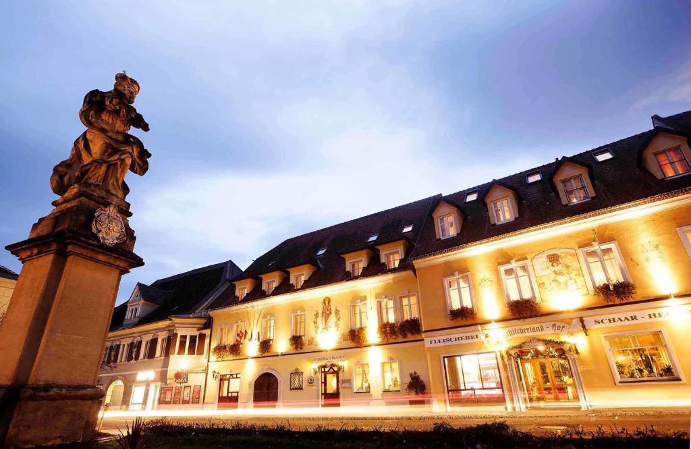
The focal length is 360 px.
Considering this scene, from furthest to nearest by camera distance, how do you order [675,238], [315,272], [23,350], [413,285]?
[315,272]
[413,285]
[675,238]
[23,350]

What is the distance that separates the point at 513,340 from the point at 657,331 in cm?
511

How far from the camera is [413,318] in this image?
67.8 feet

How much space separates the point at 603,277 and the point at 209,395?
1025 inches

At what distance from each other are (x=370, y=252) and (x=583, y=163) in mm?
13038

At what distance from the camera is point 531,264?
16.9m

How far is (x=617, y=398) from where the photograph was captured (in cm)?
1362

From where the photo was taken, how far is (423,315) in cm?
1905

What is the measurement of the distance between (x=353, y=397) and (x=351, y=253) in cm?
884

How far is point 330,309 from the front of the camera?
2378cm

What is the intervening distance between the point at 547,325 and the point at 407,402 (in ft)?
27.0

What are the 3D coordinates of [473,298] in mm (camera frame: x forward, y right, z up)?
(17812, 6289, -3618)

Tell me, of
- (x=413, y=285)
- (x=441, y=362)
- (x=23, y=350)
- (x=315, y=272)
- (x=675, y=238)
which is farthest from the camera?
(x=315, y=272)

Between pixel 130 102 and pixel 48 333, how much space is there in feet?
14.0

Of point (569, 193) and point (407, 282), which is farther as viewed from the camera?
point (407, 282)

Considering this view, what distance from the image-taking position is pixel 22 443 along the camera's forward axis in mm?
4320

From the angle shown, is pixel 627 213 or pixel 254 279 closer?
pixel 627 213

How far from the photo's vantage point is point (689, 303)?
43.9ft

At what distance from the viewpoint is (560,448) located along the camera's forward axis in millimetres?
5363

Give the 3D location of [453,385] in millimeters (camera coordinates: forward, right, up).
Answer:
(17297, 5173, -7670)

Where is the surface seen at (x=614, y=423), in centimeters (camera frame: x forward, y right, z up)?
(890, 661, -489)

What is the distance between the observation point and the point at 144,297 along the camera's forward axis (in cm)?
3428
